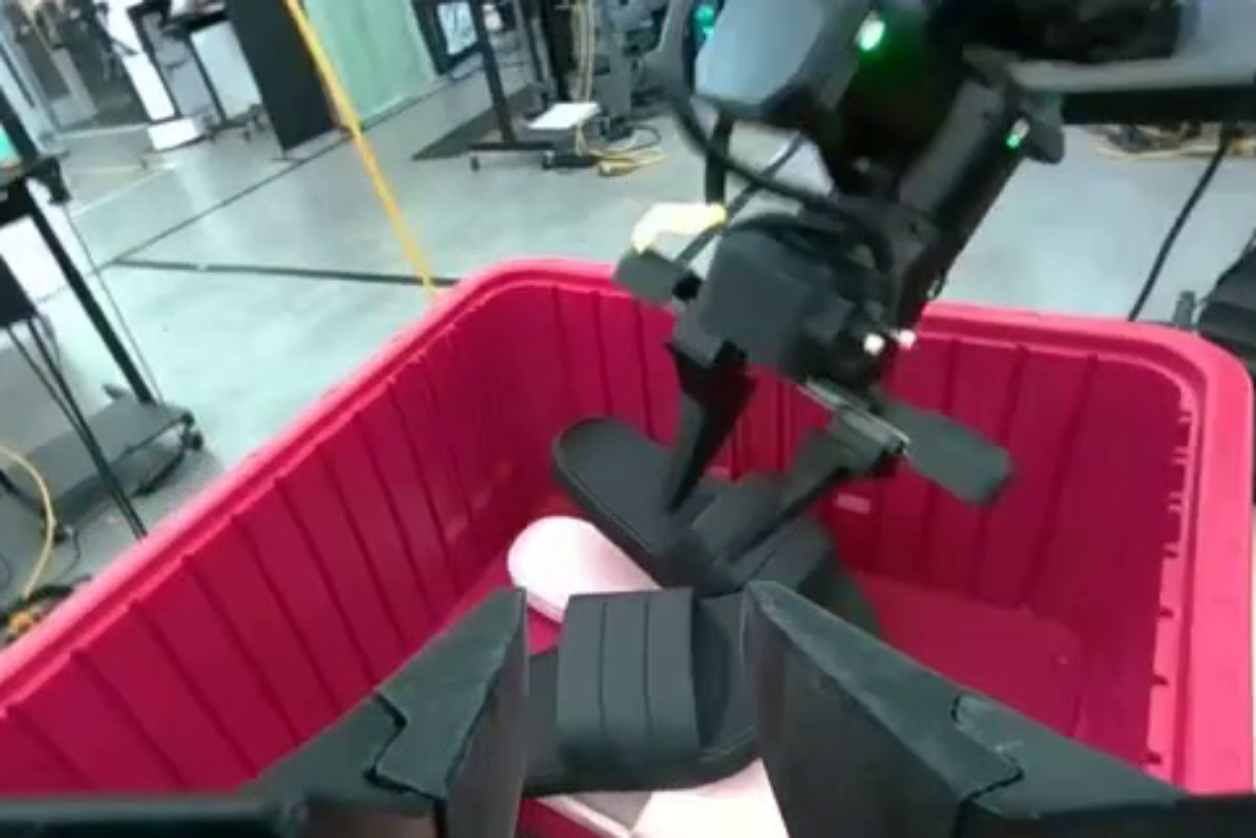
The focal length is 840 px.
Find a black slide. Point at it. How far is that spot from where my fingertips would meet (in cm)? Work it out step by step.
Where the fingertips would meet: pixel (632, 612), depth ~ 11.0 cm
Black slide: pixel (637, 701), depth ~ 40.8 cm
Ahead = object depth - fingertip depth = 40.8 - 11.0 = 29.8 cm
Right of the fingertips ~ 3.0 cm
Down from the fingertips ~ 9.6 cm
Distance = sqrt(ahead**2 + right**2 + down**2) = sqrt(29.8**2 + 3.0**2 + 9.6**2) = 31.5 cm
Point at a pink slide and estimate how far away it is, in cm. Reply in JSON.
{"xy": [707, 831], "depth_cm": 40.9}
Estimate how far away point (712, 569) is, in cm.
47.3
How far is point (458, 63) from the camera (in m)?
5.959
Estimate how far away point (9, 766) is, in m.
0.357
